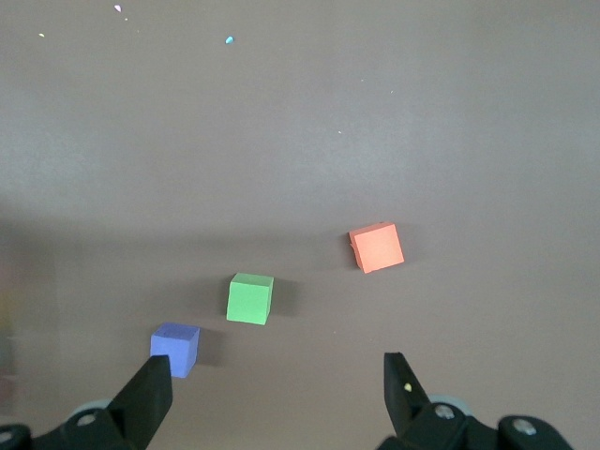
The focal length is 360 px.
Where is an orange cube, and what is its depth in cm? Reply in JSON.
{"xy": [376, 243], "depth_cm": 52.8}
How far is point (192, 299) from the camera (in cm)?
60.0
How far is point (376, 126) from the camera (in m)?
0.569
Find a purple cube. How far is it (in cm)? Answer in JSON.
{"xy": [173, 339], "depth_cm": 54.7}
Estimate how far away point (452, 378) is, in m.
0.616
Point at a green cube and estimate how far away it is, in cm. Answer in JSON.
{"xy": [248, 305], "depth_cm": 54.1}
